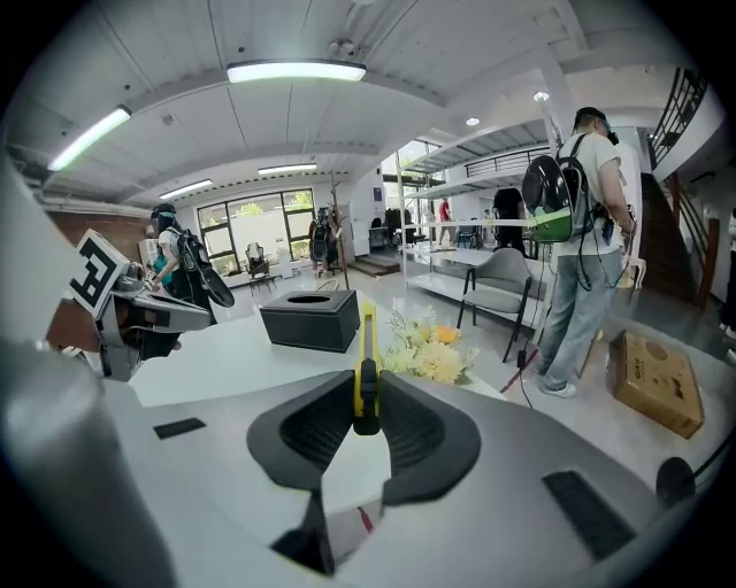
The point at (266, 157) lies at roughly 8.1 feet from the camera.
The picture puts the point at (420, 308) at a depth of 7.3 feet.
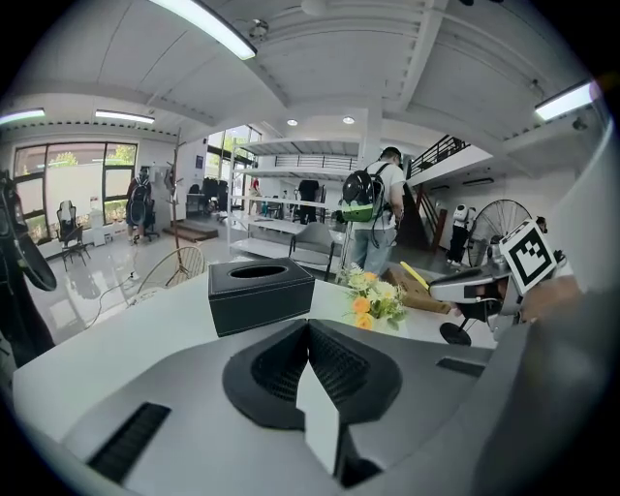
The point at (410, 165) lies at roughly 19.2 feet from the camera.
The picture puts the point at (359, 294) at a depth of 1.1 feet.
